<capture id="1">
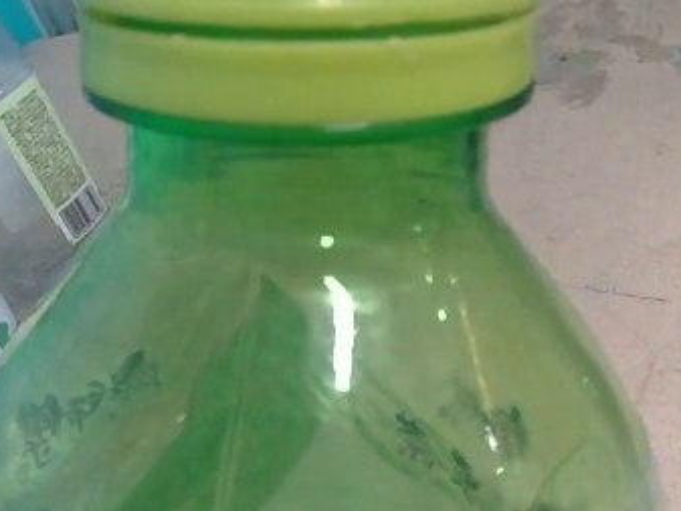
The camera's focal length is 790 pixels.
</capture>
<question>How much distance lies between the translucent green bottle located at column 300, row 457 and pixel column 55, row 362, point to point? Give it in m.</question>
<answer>0.024 meters.</answer>
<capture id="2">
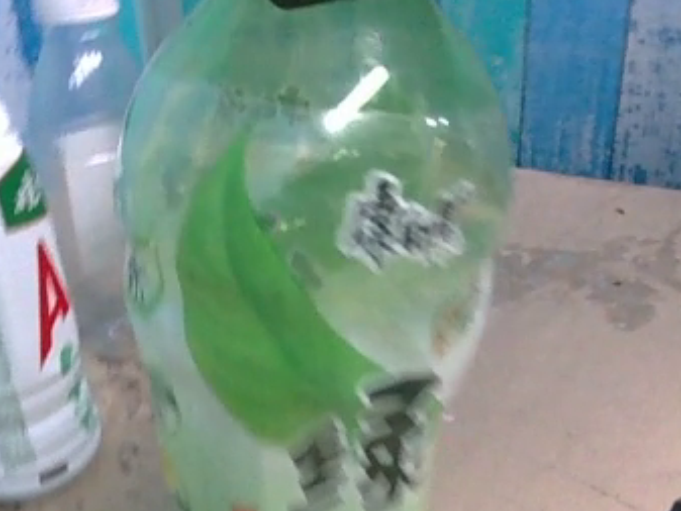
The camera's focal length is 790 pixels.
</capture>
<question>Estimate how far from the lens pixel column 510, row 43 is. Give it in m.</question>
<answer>0.707 meters.</answer>
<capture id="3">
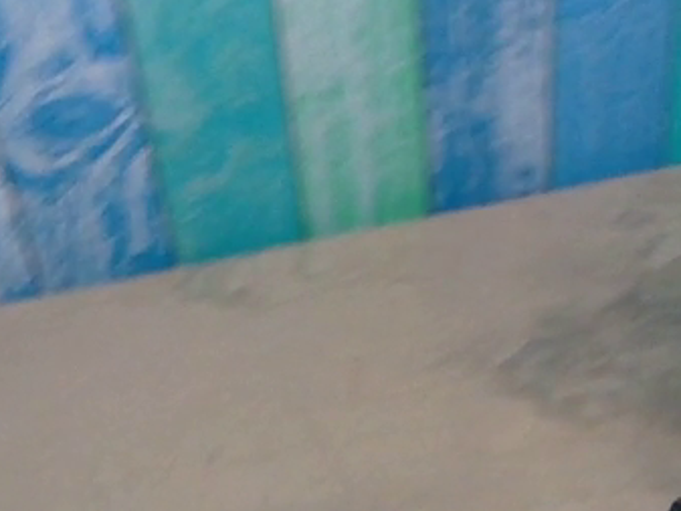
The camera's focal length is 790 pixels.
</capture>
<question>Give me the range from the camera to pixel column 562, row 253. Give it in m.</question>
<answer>0.512 meters.</answer>
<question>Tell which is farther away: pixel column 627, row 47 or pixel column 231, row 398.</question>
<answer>Pixel column 627, row 47.</answer>
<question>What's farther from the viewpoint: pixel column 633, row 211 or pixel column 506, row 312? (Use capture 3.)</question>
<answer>Pixel column 633, row 211.</answer>
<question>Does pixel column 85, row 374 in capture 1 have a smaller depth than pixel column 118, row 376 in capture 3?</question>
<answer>Yes.</answer>
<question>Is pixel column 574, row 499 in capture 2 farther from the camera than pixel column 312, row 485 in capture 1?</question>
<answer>Yes.</answer>
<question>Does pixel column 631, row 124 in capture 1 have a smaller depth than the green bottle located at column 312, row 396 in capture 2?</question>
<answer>No.</answer>
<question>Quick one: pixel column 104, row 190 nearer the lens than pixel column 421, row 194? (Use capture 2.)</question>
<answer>No.</answer>
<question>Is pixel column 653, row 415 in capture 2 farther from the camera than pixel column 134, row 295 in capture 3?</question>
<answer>No.</answer>
